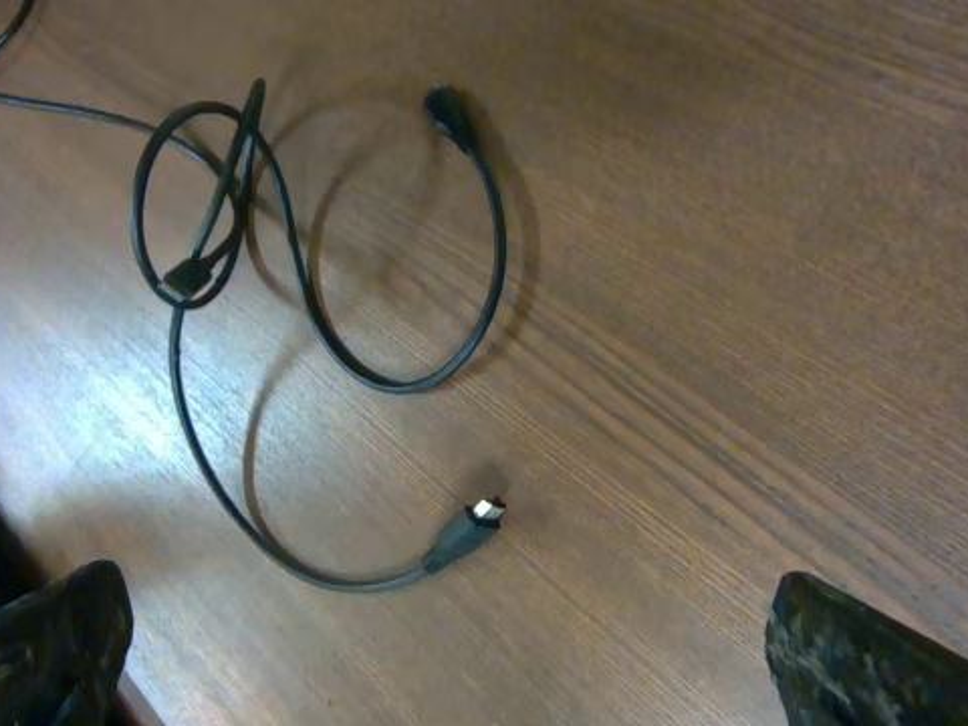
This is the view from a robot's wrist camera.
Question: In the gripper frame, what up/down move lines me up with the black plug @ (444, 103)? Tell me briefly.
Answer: Shift 2.1 inches up.

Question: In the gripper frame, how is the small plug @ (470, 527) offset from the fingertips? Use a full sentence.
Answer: Shift 0.3 inches to the right, 5.0 inches down and 6.9 inches forward.

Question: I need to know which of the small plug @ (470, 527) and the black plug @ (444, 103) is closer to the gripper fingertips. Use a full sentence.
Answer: Given the small plug @ (470, 527) and the black plug @ (444, 103), the closer one to the gripper is the small plug.

